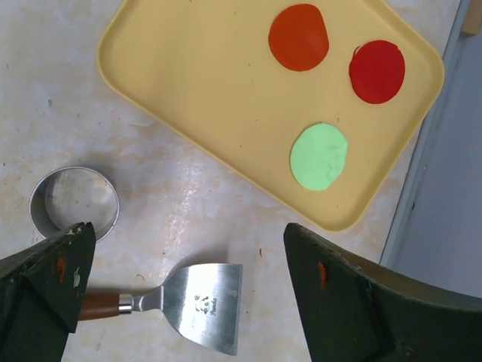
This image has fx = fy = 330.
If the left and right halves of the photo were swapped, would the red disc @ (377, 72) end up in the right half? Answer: No.
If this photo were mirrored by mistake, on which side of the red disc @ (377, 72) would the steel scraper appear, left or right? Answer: Right.
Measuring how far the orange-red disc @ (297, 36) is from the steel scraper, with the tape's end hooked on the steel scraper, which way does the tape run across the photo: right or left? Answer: Right.
